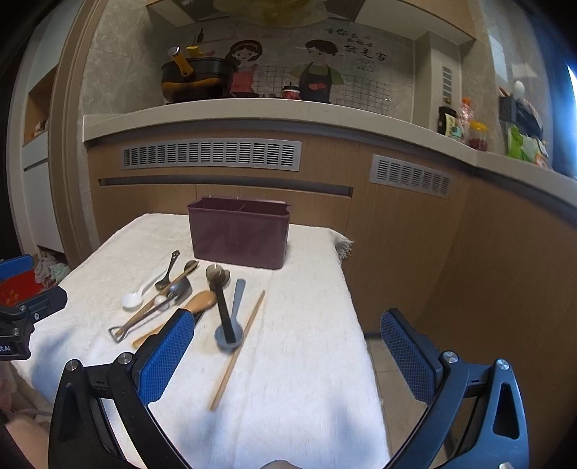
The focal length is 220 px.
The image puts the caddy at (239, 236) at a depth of 37.6cm.
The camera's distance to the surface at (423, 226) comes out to 59.7cm.
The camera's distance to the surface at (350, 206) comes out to 58.8cm.
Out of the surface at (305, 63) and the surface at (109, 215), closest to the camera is the surface at (109, 215).
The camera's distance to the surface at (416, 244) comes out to 62.3cm.
